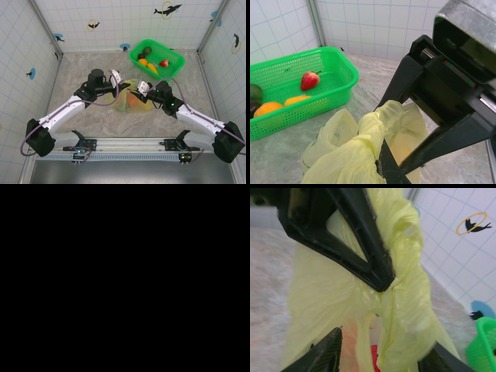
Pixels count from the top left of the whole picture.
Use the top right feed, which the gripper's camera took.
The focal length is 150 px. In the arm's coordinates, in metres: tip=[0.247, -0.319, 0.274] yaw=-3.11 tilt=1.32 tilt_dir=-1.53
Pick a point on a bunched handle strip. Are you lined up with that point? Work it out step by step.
Bunched handle strip: at (373, 130)
Where the gripper would land if it went straight down: (374, 144)
Offset right in the picture ≈ -0.001 m
Offset up in the picture ≈ 0.005 m
Picture right, in the arm's axes = (cos(yaw), sin(yaw)) = (cos(-3.11), sin(-3.11)) = (-1.000, -0.032)
Picture up, in the arm's axes = (-sin(yaw), cos(yaw)) = (0.032, -1.000)
Move = offset right × picture right + offset up × picture up = -0.001 × (-1.000, -0.032) + 0.005 × (0.032, -1.000) = (0.001, -0.005) m
New position = tip + move = (0.247, -0.319) + (0.001, -0.005) = (0.248, -0.324) m
Length of the move = √(0.001² + (-0.005)²) = 0.005 m
Lined up (within 0.02 m)? 0.005 < 0.02, so yes
